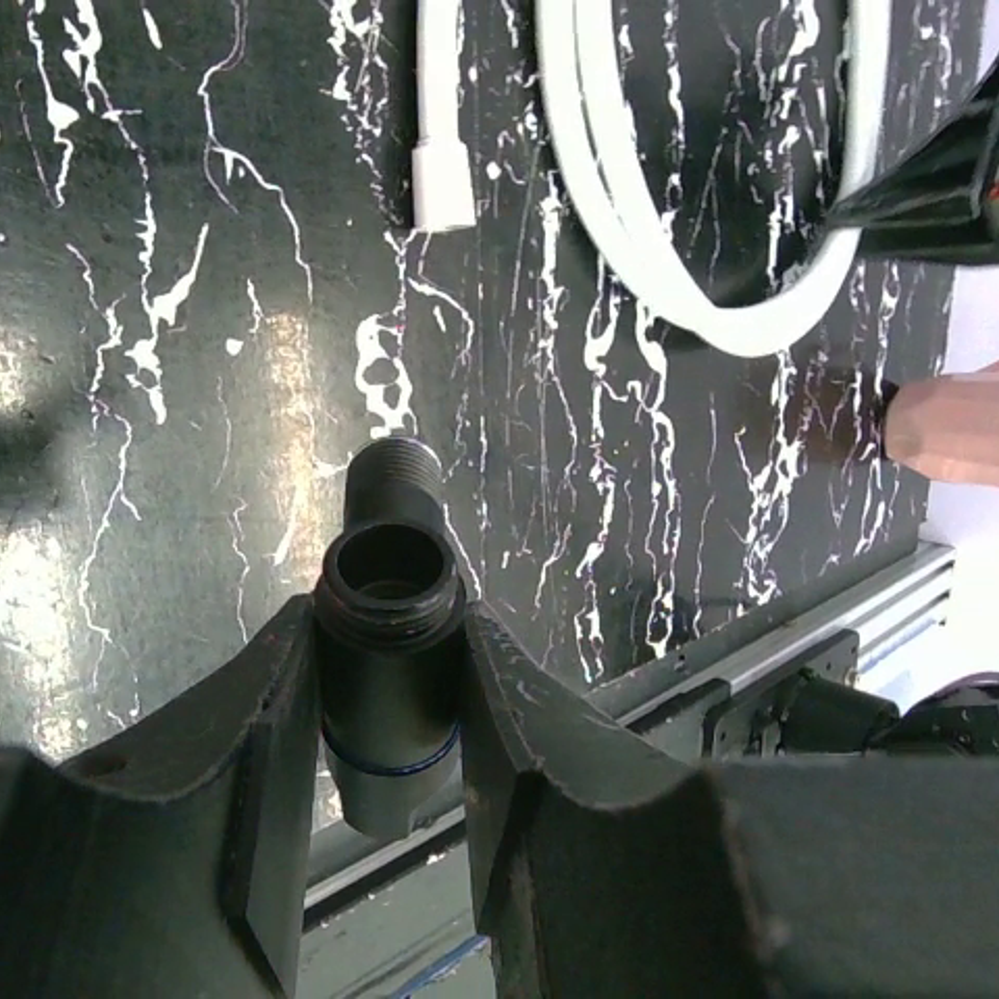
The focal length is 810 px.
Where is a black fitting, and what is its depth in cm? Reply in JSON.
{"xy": [388, 719], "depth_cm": 12.9}
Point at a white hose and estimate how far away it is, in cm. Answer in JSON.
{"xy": [592, 125], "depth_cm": 34.1}
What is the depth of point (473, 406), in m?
0.344
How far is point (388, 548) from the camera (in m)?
0.130
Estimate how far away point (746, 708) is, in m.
0.525
